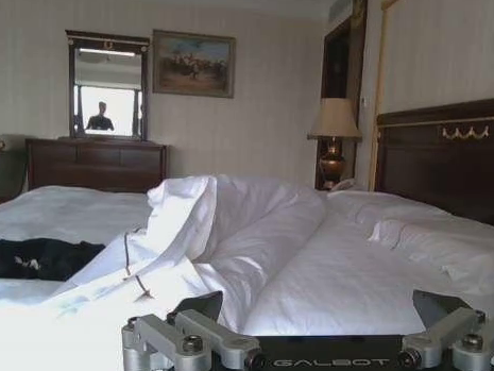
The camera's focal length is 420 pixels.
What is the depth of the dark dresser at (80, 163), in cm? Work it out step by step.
Actual size ≈ 113.7 cm
Opposite edges: (28, 162), (165, 167)
Size in the image = √((165 − 28)² + (167 − 162)²) = 137 px
Distance = focal length × actual size / size in the image = 420 × 113.7 / 137 = 348.6 cm
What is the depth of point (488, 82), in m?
1.872
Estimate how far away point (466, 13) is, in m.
2.048
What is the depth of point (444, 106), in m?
2.101
